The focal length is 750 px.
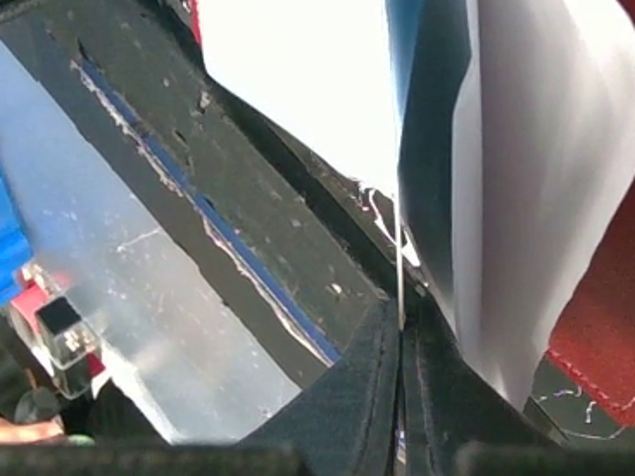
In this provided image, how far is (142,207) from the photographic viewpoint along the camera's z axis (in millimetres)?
370

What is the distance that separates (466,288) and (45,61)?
285mm

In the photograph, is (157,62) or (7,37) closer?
(157,62)

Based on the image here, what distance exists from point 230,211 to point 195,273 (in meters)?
0.07

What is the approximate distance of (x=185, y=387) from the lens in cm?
54.0

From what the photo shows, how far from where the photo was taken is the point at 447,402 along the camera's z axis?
89 millimetres

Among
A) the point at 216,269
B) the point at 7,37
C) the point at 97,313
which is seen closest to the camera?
the point at 216,269

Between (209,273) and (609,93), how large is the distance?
0.873 feet

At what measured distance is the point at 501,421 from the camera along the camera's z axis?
8.3 centimetres

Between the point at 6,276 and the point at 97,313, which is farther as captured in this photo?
the point at 6,276

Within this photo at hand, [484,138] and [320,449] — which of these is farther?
[484,138]

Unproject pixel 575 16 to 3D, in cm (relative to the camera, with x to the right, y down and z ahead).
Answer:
(3.4, -3.0, 9.6)

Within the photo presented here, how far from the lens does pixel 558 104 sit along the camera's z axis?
0.10 metres

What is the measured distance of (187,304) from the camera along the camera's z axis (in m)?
0.41

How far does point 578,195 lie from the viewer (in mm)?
104

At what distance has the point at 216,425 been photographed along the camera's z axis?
1.768 feet

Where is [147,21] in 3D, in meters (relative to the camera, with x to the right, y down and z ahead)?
(-0.057, -0.074, 0.261)

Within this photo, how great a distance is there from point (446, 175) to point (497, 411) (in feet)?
0.16

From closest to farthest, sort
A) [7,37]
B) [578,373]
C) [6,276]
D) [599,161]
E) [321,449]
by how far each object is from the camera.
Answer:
[321,449] < [599,161] < [578,373] < [7,37] < [6,276]

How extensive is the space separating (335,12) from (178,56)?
0.11m

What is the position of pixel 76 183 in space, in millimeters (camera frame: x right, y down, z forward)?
(-133, -31, 438)

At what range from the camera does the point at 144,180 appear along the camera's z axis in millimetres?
339

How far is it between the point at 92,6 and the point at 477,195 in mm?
214
